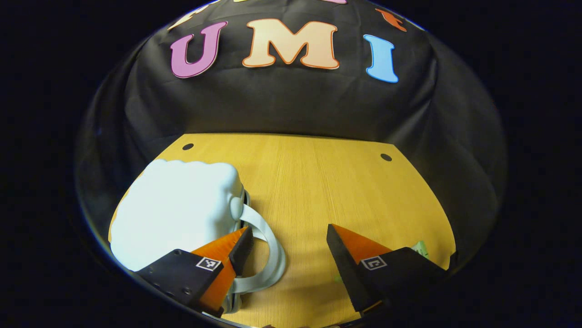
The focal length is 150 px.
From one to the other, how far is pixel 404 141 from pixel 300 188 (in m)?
0.574

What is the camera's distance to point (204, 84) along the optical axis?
368 mm

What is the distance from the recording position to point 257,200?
287mm

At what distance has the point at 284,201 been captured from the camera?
29.2 centimetres

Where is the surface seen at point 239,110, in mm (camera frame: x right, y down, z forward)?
(-185, -231, 460)

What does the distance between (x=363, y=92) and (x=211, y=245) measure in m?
0.568

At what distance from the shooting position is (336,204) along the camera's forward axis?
29.2 centimetres

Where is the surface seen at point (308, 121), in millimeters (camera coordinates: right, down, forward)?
(63, -185, 498)

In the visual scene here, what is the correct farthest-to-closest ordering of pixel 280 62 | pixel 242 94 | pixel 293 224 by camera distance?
pixel 242 94, pixel 280 62, pixel 293 224

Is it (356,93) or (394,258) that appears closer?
(394,258)

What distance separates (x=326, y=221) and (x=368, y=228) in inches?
3.67

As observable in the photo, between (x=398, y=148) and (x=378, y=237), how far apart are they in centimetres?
53.1

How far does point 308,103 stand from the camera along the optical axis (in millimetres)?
444

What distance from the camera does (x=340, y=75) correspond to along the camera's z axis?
35.8cm

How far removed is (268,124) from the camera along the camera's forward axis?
1.671 feet

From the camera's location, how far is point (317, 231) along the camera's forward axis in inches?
9.39

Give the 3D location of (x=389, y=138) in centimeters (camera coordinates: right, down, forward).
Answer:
(44.5, -14.7, 53.5)

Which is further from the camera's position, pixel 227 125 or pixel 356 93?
pixel 227 125

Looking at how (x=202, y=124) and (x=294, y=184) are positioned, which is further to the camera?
(x=202, y=124)

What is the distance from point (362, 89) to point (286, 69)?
26.1cm

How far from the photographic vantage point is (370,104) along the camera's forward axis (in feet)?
1.394

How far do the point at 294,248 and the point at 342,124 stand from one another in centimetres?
48.2

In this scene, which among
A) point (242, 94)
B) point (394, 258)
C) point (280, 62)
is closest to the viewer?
point (394, 258)
